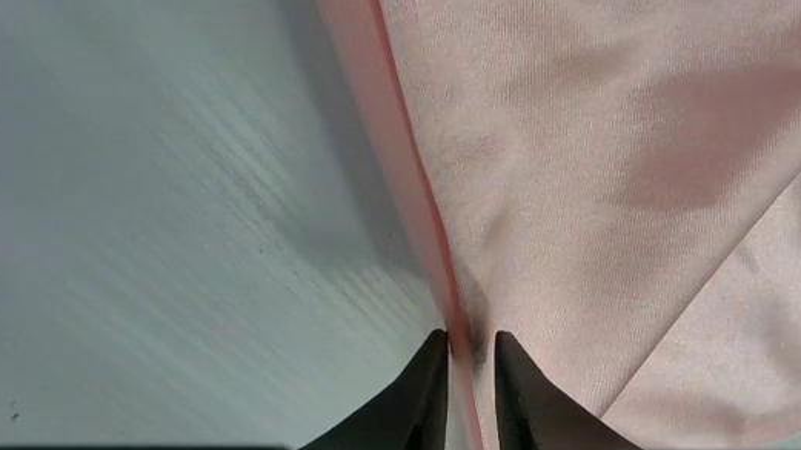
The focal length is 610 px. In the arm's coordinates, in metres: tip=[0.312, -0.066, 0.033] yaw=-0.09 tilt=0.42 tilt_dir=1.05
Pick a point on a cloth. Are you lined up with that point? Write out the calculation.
Cloth: at (671, 129)
Spot straight below the gripper: (456, 305)
Gap right in the image ≈ 0.054 m
Gap up in the image ≈ 0.047 m
Image right, in the arm's axes = (cos(yaw), sin(yaw)) = (cos(-0.09), sin(-0.09)) = (0.996, -0.090)
Image up, in the arm's axes = (-sin(yaw), cos(yaw)) = (0.090, 0.996)
Move = gap right · image right + gap up · image up = 0.054 · (0.996, -0.090) + 0.047 · (0.090, 0.996) = (0.058, 0.042) m
Goal = tip + move = (0.312, -0.066) + (0.058, 0.042) = (0.370, -0.024) m
Distance to move = √(0.058² + 0.042²) = 0.072 m
Lined up (within 0.02 m)? 0.072 ≥ 0.02, so no
